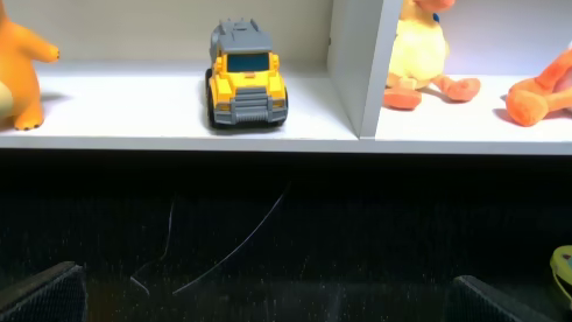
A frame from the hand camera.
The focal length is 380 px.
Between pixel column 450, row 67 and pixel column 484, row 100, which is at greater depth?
pixel column 450, row 67
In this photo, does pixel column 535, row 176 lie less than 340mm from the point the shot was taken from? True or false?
false
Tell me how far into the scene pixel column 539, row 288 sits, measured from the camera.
approximately 302mm
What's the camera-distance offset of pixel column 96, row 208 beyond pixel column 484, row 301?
approximately 265mm
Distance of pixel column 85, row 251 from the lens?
approximately 302mm
